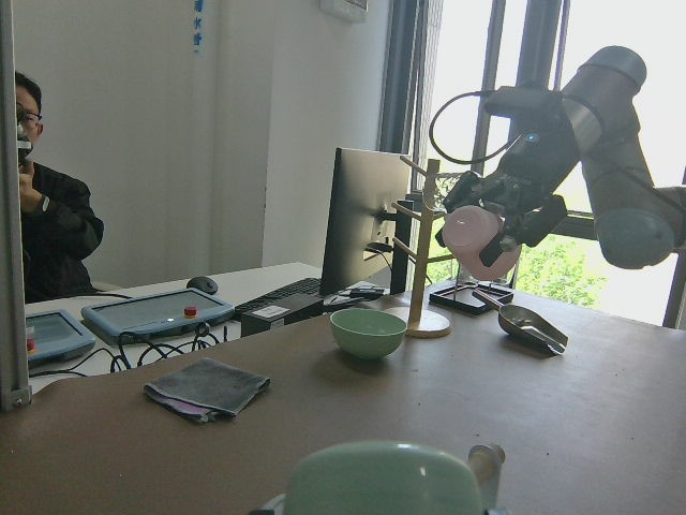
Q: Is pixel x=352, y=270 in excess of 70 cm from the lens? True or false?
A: true
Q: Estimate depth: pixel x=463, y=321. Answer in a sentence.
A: From where the picture was taken, pixel x=463, y=321 is about 108.4 cm away.
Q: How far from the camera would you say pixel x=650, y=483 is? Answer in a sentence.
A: The distance between the lens and pixel x=650, y=483 is 55.7 cm.
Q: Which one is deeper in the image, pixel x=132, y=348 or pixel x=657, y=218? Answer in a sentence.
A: Between pixel x=132, y=348 and pixel x=657, y=218, the one that lies farther from the camera is pixel x=132, y=348.
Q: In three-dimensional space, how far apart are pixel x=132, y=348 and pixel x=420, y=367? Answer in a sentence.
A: Between pixel x=132, y=348 and pixel x=420, y=367, the distance is 61.3 cm.
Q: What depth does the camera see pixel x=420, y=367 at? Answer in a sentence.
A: Seen from the camera, pixel x=420, y=367 lies at a depth of 82.4 cm.
